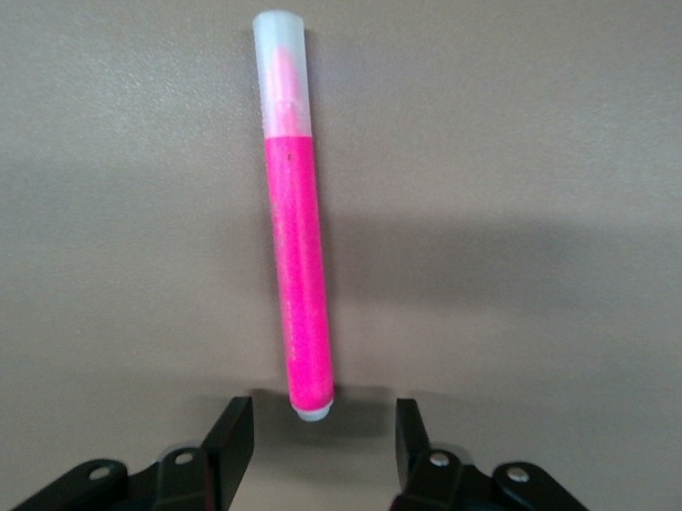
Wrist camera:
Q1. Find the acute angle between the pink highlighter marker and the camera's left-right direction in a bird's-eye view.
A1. 86°

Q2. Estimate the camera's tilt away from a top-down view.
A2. 10°

